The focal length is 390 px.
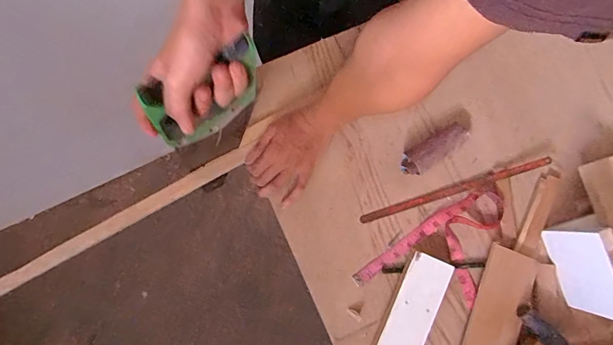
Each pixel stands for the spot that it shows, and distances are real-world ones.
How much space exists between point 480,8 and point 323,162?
375 millimetres

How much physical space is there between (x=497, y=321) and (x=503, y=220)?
0.15 metres

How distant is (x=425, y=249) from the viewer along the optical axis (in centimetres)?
59.2

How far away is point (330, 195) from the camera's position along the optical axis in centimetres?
59.9

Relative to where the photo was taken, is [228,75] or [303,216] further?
[303,216]

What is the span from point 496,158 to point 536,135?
0.08 m

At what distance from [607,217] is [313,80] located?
0.49m

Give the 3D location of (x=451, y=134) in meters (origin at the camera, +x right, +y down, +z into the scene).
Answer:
(0.222, -0.057, 0.604)

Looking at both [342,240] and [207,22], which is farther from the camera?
[342,240]

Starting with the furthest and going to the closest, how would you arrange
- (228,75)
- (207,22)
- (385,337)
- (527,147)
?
(527,147), (385,337), (228,75), (207,22)

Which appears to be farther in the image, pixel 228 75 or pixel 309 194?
pixel 309 194

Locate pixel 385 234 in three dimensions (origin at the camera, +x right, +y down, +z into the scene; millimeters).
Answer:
(121, 95, 606)

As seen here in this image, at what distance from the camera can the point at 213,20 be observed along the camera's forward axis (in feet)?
1.08

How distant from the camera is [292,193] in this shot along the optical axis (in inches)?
23.35

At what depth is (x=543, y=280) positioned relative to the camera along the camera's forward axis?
595mm

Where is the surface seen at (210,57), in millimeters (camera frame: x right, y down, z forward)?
(-83, -100, 341)

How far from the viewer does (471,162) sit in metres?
0.62

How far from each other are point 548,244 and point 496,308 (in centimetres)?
13.5

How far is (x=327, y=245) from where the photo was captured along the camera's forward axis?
0.59 meters

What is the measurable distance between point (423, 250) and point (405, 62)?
1.169 feet

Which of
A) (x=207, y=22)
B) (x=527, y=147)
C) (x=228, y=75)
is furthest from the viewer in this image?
(x=527, y=147)

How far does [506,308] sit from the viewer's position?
1.895ft

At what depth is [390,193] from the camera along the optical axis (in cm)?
61.5
